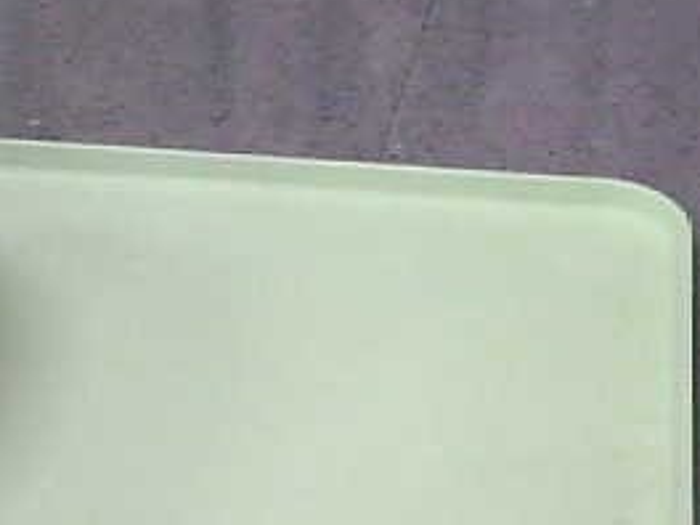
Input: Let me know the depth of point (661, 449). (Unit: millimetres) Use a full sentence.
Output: The estimated depth of point (661, 449) from the camera is 395 millimetres.
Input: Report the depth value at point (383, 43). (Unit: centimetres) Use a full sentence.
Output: The distance between the lens and point (383, 43) is 64.1 centimetres.
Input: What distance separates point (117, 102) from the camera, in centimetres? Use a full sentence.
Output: From the viewpoint of this photo, point (117, 102) is 60.1 centimetres away.
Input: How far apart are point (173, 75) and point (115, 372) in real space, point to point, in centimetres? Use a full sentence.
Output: From point (173, 75) to point (115, 372) it is 21.7 centimetres.
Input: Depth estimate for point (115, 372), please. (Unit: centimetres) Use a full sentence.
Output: In camera coordinates, point (115, 372) has a depth of 44.2 centimetres.
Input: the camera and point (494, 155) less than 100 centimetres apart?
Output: yes
